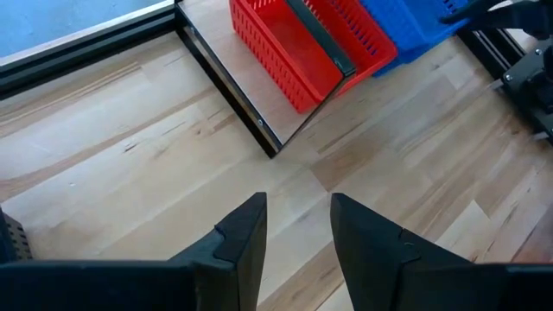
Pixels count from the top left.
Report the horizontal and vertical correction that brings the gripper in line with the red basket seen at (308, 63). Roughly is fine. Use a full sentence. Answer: To point right at the red basket, I need to shift 0.02 m right and 0.05 m up.
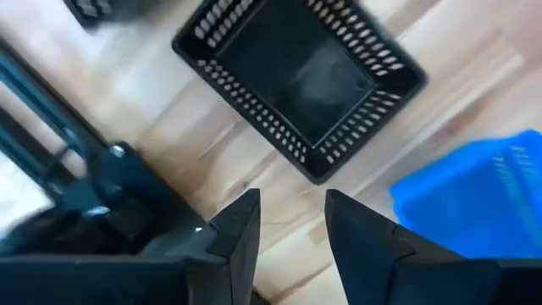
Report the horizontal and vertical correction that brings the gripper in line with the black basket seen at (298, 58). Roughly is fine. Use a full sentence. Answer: To point right at the black basket seen at (298, 58), I need to shift 0.01 m right and 0.05 m up.
